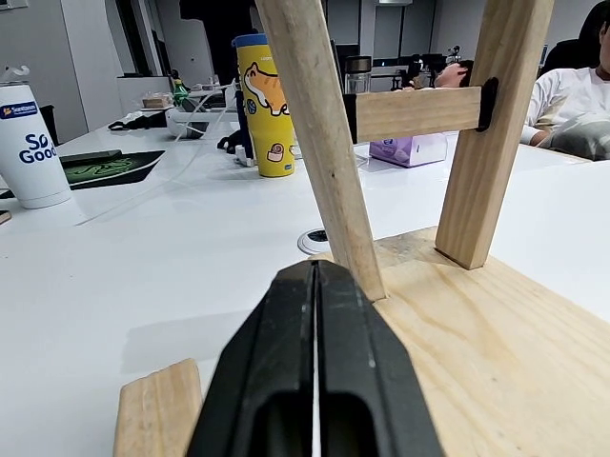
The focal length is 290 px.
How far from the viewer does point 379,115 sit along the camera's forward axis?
16.0 centimetres

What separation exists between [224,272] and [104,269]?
121mm

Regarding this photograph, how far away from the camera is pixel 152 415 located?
0.134m

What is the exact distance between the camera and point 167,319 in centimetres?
21.7

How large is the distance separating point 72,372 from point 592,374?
0.945 feet

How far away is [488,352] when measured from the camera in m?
0.151

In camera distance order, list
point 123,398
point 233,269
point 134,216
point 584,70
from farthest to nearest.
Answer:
point 584,70 > point 134,216 > point 233,269 > point 123,398

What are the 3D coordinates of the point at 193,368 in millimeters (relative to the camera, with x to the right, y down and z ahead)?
(-64, 64, 155)

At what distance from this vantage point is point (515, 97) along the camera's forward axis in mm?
177

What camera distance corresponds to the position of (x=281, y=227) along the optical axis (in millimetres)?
342

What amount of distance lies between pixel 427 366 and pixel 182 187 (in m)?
0.483

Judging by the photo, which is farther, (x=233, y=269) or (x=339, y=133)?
(x=233, y=269)

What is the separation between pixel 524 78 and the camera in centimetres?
17.4

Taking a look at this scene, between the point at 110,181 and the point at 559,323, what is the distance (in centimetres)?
67.1

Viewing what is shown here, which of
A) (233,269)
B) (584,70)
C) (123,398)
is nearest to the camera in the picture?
(123,398)

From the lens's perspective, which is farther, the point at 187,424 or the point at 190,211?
the point at 190,211

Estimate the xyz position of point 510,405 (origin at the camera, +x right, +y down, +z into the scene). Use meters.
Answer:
(0.088, 0.069, 0.127)

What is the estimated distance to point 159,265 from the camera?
28.2 centimetres

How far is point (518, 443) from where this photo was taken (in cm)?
11.4

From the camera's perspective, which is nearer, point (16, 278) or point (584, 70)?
point (16, 278)

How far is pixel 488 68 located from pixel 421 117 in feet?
0.212

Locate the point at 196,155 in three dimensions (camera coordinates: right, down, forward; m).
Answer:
(-0.281, -0.229, 0.705)

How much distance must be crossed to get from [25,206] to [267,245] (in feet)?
1.376
